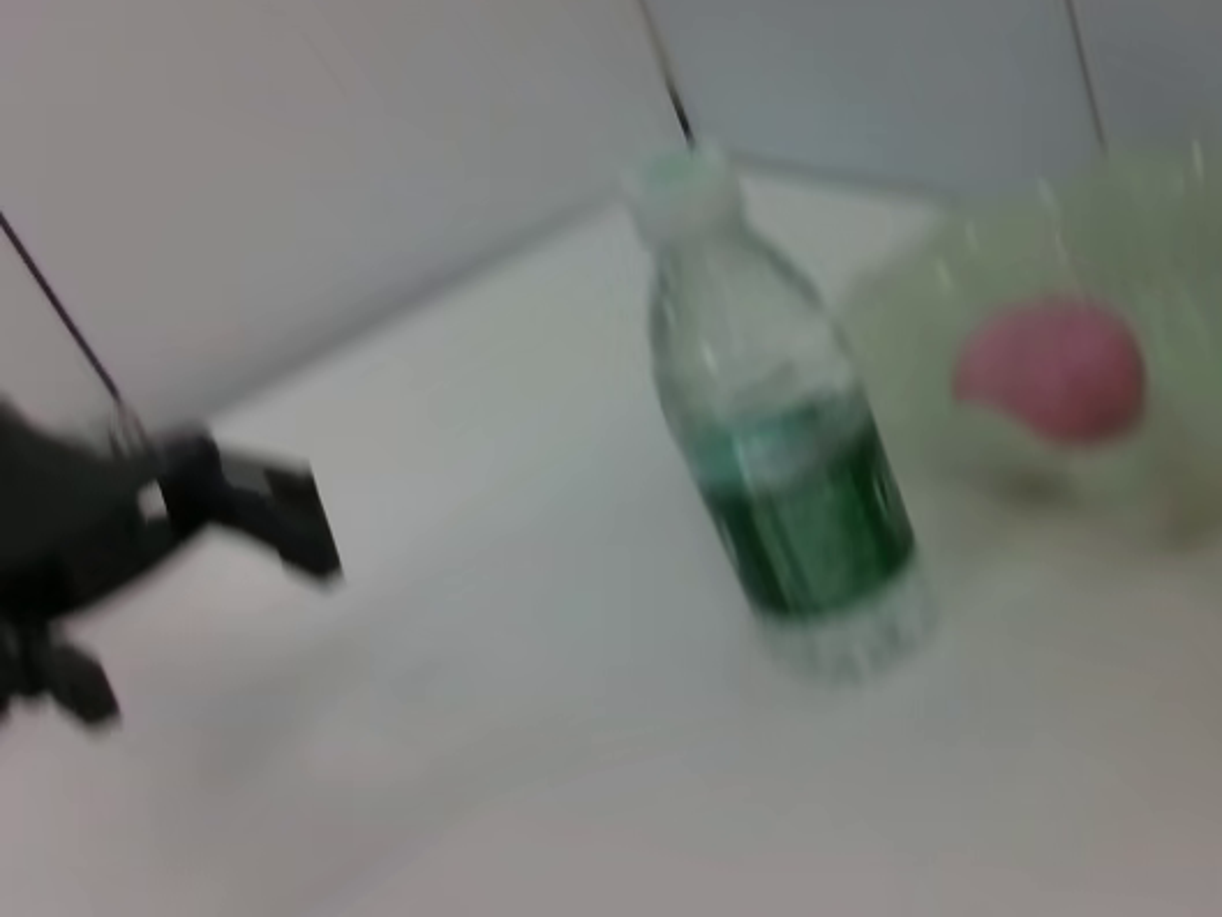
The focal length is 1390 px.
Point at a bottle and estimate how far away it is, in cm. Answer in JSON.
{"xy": [768, 414], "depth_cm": 40.3}
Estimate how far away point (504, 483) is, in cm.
64.9
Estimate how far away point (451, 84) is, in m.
0.895
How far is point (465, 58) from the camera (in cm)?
89.4
